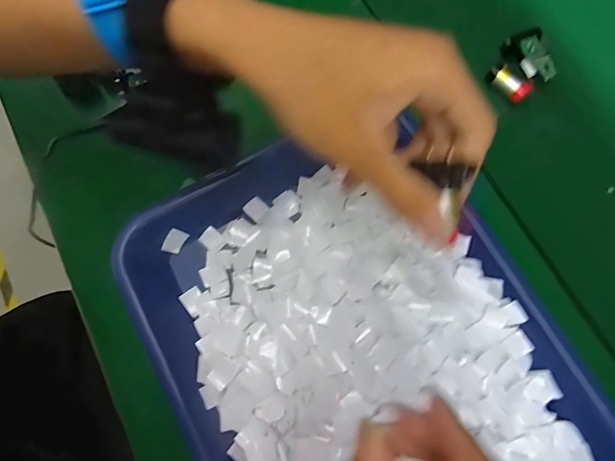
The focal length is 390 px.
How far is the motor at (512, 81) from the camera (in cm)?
33.0
